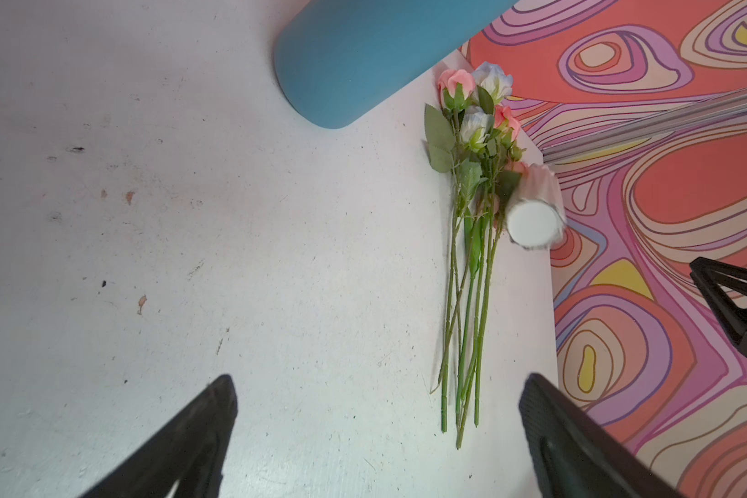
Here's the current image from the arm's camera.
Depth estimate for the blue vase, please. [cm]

20

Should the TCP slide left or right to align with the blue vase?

right

